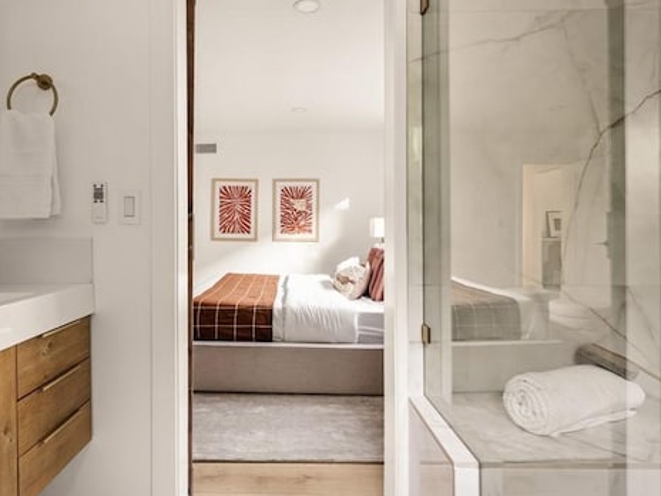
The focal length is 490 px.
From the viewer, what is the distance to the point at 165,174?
166 cm

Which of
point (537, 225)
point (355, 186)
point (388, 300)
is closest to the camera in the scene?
point (537, 225)

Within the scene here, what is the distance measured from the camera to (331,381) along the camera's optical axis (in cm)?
320

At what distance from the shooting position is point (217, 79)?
3854 millimetres

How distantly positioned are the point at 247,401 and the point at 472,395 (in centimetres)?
194

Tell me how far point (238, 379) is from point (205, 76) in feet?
7.67

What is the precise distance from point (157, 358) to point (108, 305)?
0.84ft

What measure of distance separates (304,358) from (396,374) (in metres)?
1.53

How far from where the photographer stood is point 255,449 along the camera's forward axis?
7.91 feet

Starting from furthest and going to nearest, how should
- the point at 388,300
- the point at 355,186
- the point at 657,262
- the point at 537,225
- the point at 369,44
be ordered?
1. the point at 355,186
2. the point at 369,44
3. the point at 388,300
4. the point at 537,225
5. the point at 657,262

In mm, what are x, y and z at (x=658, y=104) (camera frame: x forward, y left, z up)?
(945, -594, 263)

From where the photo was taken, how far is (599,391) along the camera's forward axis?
3.53 ft

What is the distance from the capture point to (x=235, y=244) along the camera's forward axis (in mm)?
6165

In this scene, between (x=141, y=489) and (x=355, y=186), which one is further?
(x=355, y=186)

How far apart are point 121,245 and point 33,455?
0.71 metres

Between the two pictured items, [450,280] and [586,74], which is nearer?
[586,74]

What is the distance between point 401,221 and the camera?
1.74 meters

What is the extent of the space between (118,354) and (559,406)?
1371 mm

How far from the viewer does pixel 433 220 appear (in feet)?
5.48

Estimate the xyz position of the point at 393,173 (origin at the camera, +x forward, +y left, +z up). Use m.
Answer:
(1.75, -0.22, 0.27)

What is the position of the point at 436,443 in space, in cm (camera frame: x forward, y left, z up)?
(136, -28, -52)

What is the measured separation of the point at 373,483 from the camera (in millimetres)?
2166

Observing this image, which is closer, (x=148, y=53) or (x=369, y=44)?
(x=148, y=53)
